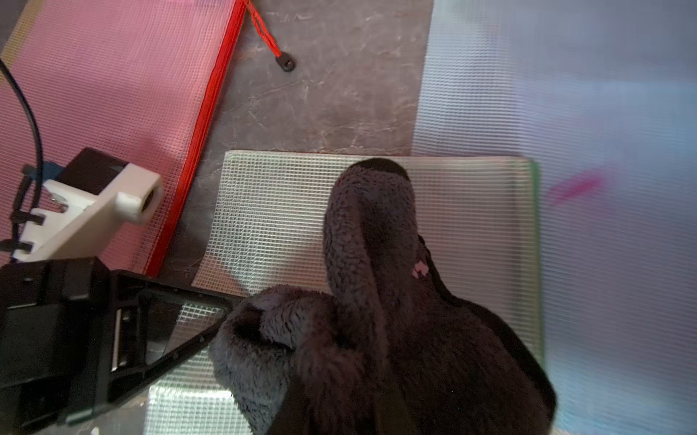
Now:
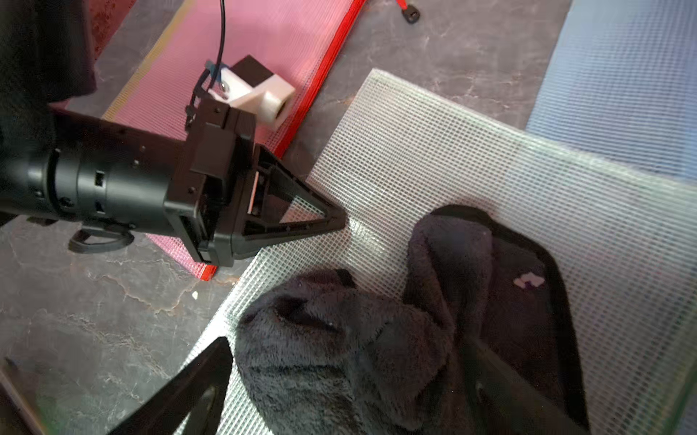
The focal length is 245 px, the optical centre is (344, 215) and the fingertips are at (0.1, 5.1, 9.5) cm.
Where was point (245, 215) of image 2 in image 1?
[108, 375]
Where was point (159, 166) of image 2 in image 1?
out of view
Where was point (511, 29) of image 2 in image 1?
[382, 74]
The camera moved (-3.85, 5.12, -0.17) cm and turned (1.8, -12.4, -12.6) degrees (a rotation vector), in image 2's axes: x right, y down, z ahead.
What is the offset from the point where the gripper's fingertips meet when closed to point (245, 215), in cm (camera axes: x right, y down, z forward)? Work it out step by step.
In image 1: (108, 375)
Lens distortion: small, but non-square pixels can throw off triangulation
Depth ≈ 14.4 cm
Right of the camera = (x − centre x) × depth ÷ focal length = (245 − 344) × 14.4 ÷ 245 = -5.8 cm
Down from the camera = (y − centre y) × depth ÷ focal length = (215 − 215) × 14.4 ÷ 245 = 0.0 cm
From the fingertips = (right, down, depth) − fingertips = (-5.8, 0.0, 14.4) − (0.1, 5.1, 9.5) = (-5.9, -5.1, 4.9) cm
Between the fingers? no
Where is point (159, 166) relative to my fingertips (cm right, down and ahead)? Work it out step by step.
In image 1: out of view, so can't triangulate
Depth ≈ 13.1 cm
Right of the camera ≈ -9.9 cm
Down from the camera ≈ -2.4 cm
From the fingertips = (right, down, depth) − fingertips = (-9.9, -2.4, 13.1) − (0.1, 5.1, 9.5) = (-10.0, -7.5, 3.6) cm
Between the fingers? no
